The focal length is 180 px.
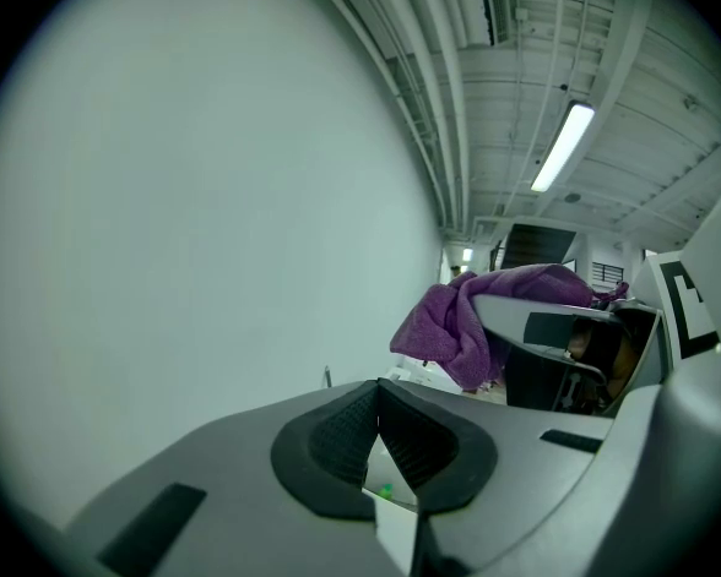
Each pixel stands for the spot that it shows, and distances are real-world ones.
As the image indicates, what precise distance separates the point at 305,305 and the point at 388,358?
1216mm

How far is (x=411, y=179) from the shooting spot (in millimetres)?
1570

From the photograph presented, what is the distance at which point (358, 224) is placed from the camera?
97.9 centimetres

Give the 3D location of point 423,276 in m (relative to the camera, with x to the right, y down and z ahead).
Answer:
(0.863, -0.168, 2.445)

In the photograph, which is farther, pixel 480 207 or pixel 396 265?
pixel 480 207

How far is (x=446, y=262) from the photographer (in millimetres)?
4147

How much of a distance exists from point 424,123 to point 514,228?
2912 millimetres

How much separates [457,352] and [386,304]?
1363mm

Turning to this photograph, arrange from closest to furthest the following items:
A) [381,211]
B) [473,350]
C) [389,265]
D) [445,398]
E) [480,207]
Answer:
[445,398] < [473,350] < [381,211] < [389,265] < [480,207]

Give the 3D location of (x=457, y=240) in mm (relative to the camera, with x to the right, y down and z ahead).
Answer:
(2164, -1071, 3752)

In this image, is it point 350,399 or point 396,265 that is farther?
point 396,265

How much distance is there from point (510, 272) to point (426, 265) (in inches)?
99.50

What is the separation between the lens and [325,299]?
32.97 inches

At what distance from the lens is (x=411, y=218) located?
169.1 cm

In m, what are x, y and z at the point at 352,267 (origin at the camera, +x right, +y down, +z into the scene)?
(-0.043, -0.112, 0.988)

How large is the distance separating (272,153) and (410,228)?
1.437 meters

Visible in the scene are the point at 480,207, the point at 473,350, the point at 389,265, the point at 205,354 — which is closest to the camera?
the point at 473,350

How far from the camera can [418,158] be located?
5.582ft

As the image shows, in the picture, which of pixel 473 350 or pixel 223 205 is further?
pixel 223 205

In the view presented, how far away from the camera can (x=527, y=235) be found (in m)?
2.649

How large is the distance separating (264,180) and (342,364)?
0.964 metres

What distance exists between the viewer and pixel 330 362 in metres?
0.931

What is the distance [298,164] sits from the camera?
1.907 ft
